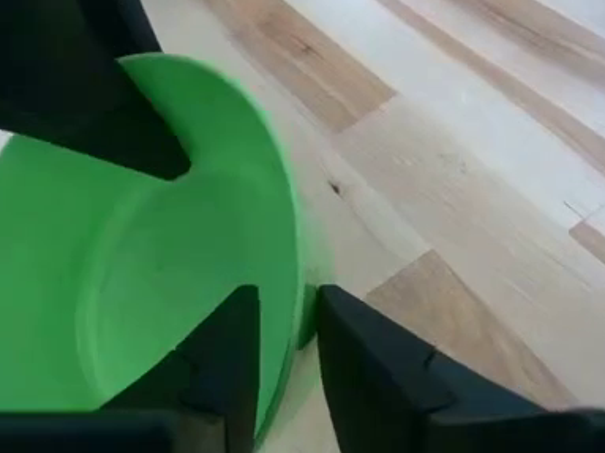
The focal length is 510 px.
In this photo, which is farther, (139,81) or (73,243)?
(73,243)

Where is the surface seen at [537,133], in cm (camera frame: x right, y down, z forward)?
(10.2, -4.1, 23.5)

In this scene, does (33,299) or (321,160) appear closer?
(33,299)

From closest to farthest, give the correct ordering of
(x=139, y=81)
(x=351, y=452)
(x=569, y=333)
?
(x=351, y=452) → (x=139, y=81) → (x=569, y=333)

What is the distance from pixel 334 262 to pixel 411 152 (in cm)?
6.5

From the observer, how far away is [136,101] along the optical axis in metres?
0.139

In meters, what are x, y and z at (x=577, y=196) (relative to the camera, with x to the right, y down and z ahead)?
(0.110, -0.012, 0.218)

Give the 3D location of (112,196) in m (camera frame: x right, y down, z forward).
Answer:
(-0.067, -0.011, 0.174)

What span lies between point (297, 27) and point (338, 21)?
23 millimetres

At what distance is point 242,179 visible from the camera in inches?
6.25

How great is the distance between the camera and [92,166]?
0.167 metres

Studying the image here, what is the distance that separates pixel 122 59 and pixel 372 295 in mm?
132

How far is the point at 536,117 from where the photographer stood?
23.9 cm

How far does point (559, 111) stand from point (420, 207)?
0.251 ft

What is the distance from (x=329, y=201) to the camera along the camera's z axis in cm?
23.7

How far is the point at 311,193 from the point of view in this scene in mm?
241

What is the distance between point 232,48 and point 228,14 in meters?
0.030

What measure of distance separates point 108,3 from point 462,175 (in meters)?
0.160

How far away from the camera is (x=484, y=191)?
22.6 centimetres

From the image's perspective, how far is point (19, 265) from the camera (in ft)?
0.521

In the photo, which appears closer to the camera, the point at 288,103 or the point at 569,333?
the point at 569,333

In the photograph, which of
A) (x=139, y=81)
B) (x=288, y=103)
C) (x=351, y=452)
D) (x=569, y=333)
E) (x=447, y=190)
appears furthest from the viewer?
(x=288, y=103)

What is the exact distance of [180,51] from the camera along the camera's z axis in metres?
0.304
